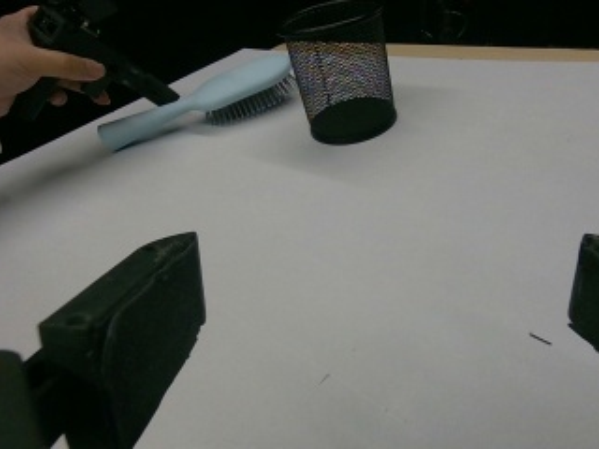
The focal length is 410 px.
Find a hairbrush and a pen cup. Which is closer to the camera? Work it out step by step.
Hairbrush: at (251, 88), depth ≈ 43.3 cm
Pen cup: at (332, 32), depth ≈ 29.7 cm
Compare the depths: 29.7 < 43.3
Answer: pen cup
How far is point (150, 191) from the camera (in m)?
0.365
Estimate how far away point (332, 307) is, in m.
0.222
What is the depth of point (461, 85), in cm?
40.4
